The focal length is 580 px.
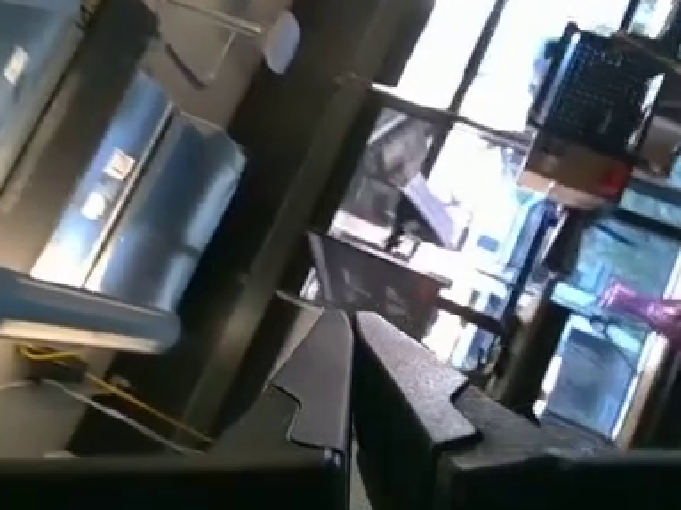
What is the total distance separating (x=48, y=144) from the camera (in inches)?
95.27

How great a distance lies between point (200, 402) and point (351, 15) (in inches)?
123.06

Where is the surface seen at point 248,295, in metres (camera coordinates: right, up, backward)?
(-0.667, -0.289, -4.117)

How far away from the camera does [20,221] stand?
7.752 ft

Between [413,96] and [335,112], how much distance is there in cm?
60.6

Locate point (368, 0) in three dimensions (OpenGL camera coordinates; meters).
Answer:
(0.217, 1.990, -4.463)

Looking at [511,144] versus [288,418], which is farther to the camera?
[511,144]

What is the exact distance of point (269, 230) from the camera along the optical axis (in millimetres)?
4201

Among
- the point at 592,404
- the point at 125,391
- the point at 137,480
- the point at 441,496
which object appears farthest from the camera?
the point at 125,391

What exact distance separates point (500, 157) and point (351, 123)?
48.15 inches

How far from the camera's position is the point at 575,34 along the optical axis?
2.441m

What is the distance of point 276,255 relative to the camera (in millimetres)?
4246

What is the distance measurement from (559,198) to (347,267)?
60.99 inches

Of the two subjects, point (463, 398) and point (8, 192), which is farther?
point (8, 192)

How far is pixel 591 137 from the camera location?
2.419 m

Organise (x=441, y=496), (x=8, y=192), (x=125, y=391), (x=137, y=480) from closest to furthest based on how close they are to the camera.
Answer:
(x=137, y=480) → (x=441, y=496) → (x=8, y=192) → (x=125, y=391)

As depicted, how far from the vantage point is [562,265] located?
2.924 meters

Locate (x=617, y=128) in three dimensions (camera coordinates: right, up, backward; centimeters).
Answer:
(113.2, 52.0, -241.5)

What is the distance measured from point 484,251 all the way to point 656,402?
2.898m

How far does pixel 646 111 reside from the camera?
7.892 feet

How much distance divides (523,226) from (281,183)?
1.733 m

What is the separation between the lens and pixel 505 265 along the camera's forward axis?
11.686 feet

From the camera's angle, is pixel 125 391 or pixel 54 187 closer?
pixel 54 187
